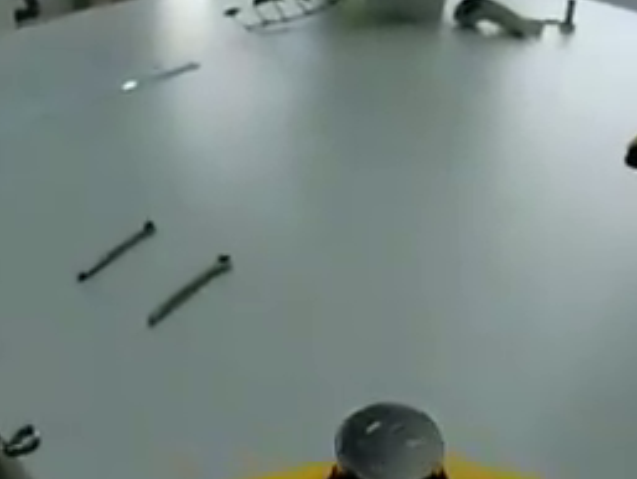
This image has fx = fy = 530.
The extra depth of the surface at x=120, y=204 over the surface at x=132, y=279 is 5.5 centimeters.
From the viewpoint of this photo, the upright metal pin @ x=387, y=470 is 8.6 centimeters away.
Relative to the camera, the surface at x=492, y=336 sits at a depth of 20.3 centimeters.
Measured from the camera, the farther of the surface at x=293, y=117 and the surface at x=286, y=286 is the surface at x=293, y=117.
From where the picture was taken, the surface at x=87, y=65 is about 55.4 centimeters away.
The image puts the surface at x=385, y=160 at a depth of 33.8 centimeters.
